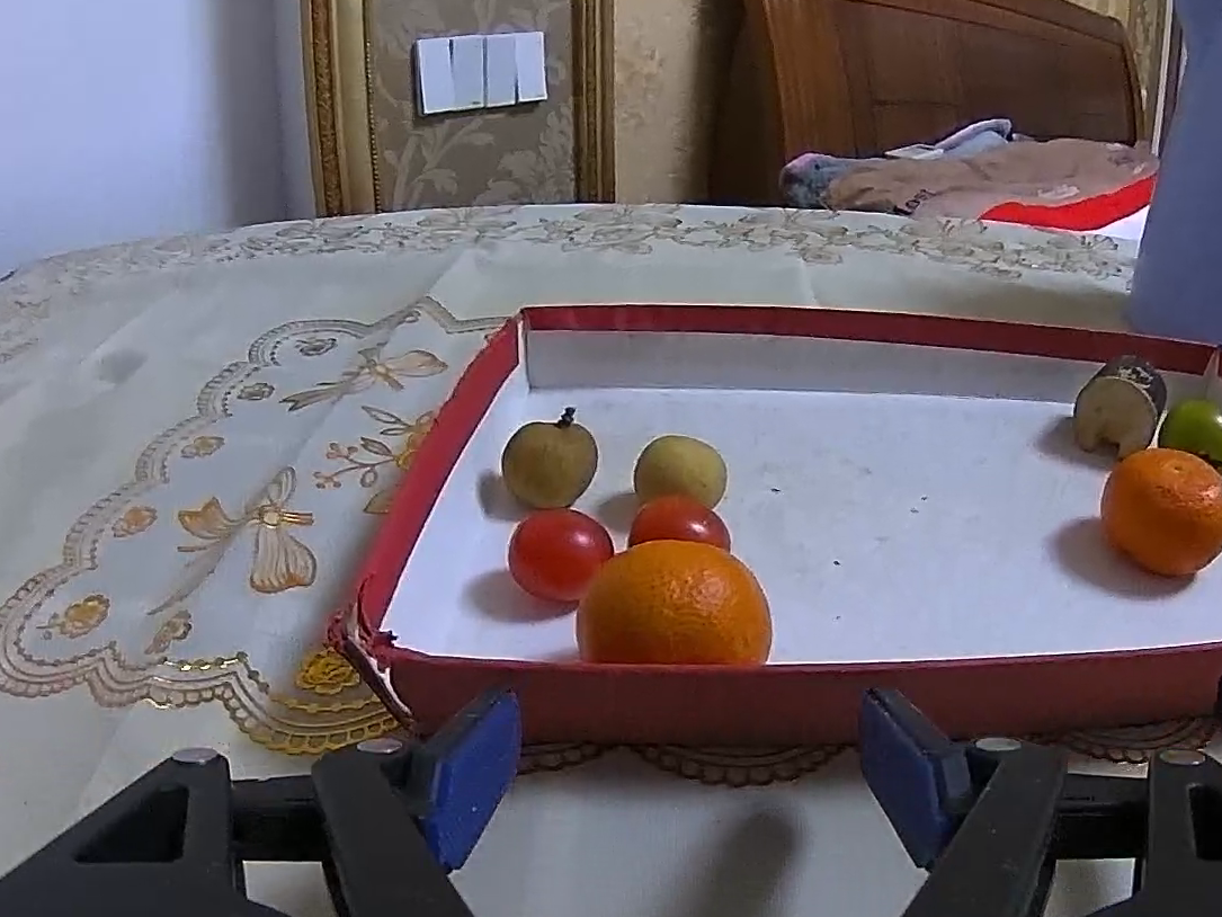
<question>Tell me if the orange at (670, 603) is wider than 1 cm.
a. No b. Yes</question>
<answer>b</answer>
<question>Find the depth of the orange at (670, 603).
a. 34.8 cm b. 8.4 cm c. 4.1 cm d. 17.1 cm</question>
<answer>d</answer>
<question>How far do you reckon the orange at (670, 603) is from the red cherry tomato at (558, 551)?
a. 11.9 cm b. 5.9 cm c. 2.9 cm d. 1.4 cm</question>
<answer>b</answer>
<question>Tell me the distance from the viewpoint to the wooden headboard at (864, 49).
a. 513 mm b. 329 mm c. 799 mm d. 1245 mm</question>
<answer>d</answer>
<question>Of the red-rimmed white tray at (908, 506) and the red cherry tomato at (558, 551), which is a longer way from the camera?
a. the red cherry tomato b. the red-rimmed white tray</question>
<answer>b</answer>
